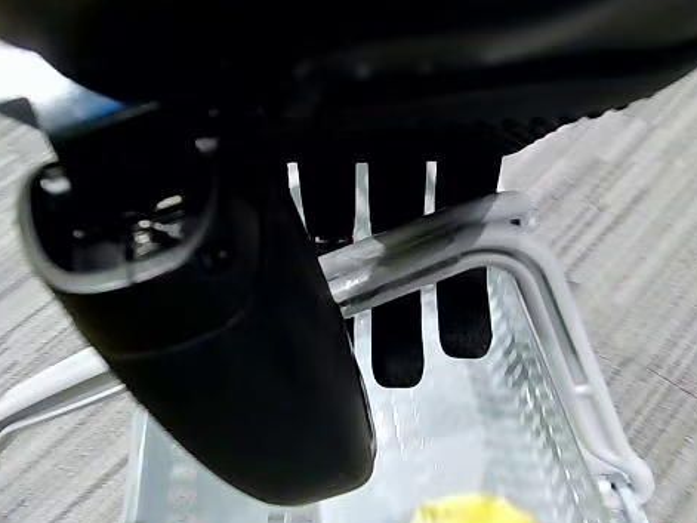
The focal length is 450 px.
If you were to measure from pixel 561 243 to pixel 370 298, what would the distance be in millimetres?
789

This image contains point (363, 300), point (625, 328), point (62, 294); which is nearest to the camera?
point (62, 294)

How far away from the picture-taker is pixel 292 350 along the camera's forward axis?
69 mm

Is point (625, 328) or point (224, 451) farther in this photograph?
point (625, 328)

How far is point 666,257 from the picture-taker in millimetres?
727

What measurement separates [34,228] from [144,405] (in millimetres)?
30

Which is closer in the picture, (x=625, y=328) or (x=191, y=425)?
(x=191, y=425)

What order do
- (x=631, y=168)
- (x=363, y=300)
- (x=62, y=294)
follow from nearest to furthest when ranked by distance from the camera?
(x=62, y=294), (x=363, y=300), (x=631, y=168)

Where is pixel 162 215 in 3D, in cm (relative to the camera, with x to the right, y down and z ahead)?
(-2.6, -0.6, 6.3)

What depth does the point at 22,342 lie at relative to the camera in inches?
38.41

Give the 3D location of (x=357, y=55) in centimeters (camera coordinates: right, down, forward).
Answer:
(0.1, -2.2, 5.1)

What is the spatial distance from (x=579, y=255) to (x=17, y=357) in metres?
1.14

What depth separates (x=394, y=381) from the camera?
123 mm

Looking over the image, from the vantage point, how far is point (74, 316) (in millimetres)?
64

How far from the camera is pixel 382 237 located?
0.342 feet

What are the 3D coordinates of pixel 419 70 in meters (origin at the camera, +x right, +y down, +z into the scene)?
(0.008, -0.021, 0.051)

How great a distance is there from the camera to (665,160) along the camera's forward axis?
0.86 m

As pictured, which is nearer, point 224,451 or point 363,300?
point 224,451

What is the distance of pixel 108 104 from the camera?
5.6cm

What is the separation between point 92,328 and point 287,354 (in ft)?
0.09

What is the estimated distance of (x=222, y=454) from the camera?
0.07 metres
